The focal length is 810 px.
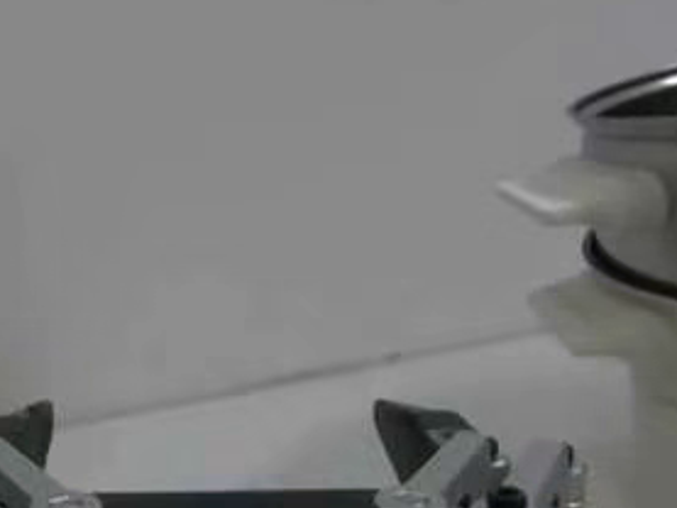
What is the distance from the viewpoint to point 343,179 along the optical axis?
0.71 m

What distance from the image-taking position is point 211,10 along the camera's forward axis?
0.67 m

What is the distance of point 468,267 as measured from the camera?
0.74 m

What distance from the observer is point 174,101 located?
27.03 inches

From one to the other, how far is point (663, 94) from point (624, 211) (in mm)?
177

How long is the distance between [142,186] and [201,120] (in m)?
0.08

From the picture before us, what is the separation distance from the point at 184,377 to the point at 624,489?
38.9 cm

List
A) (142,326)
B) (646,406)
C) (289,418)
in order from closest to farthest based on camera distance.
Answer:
(646,406), (289,418), (142,326)

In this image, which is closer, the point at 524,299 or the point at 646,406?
the point at 646,406

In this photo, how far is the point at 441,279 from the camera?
0.74 m

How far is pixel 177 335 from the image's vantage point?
732 mm

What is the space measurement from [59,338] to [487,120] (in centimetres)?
42.6

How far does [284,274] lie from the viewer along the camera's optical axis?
28.71 inches

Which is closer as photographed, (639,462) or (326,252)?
(639,462)

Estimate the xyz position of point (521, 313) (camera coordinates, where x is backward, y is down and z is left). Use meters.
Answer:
(-0.755, 0.052, -0.154)

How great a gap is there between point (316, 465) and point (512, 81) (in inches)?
14.01

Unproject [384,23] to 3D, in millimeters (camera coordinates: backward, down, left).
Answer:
(-690, -193, -35)

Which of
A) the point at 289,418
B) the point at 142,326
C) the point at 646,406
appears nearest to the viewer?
the point at 646,406

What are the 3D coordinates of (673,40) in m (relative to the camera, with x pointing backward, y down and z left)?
(-0.714, -0.173, -0.262)

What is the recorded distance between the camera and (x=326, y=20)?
2.247ft

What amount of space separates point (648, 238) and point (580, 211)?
0.100ft

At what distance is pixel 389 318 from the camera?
2.450 ft

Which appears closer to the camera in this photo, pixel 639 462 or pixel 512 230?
pixel 639 462
